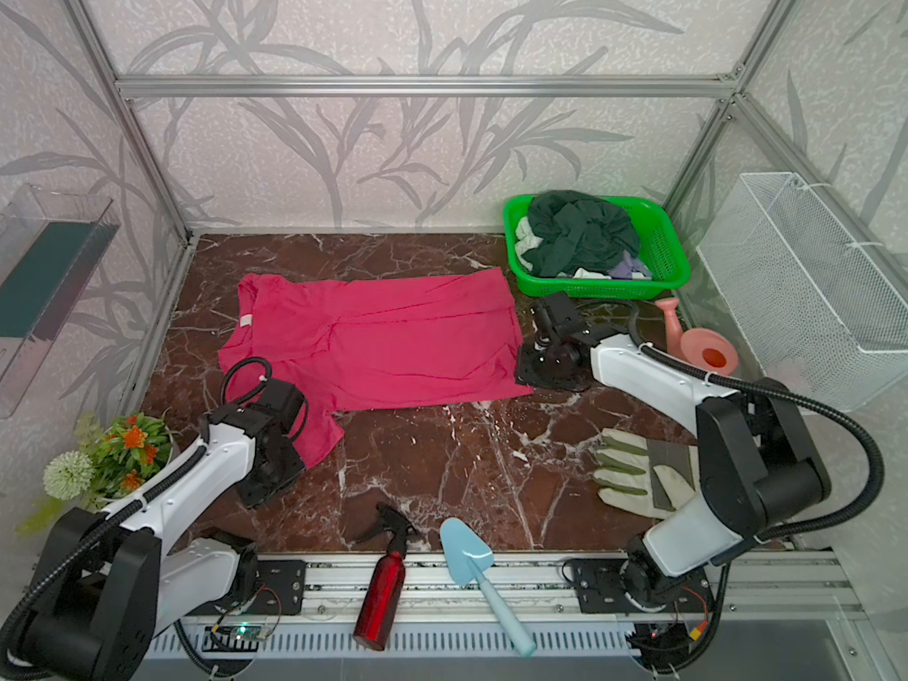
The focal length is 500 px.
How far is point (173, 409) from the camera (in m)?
0.946
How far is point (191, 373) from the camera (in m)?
0.991
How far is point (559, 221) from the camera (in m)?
1.101
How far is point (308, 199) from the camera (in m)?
1.209
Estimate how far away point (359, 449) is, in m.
0.893
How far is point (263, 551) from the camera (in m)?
0.788
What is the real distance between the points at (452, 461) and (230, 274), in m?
0.653
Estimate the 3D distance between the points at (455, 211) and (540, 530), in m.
0.728
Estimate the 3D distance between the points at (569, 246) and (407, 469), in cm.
56.7
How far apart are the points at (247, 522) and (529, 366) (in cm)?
53.4
